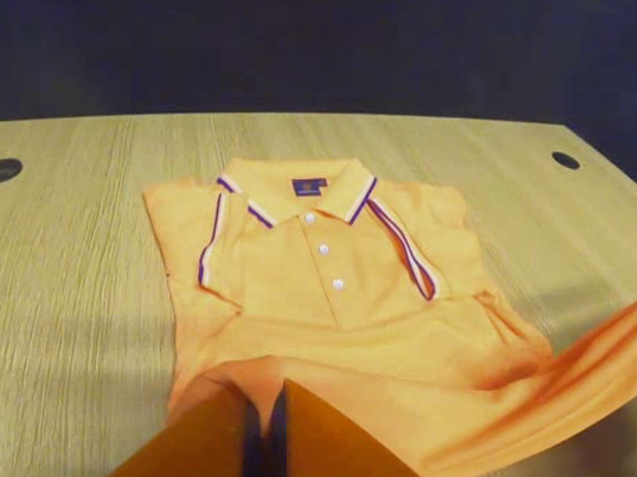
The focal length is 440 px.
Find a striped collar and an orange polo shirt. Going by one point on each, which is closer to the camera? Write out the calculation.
Striped collar: at (260, 180), depth ≈ 43.9 cm
Orange polo shirt: at (335, 294), depth ≈ 33.0 cm
Depths: 33.0 < 43.9
Closer: orange polo shirt
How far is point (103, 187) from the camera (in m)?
0.453
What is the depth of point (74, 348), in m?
0.281
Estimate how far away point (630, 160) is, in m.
0.801
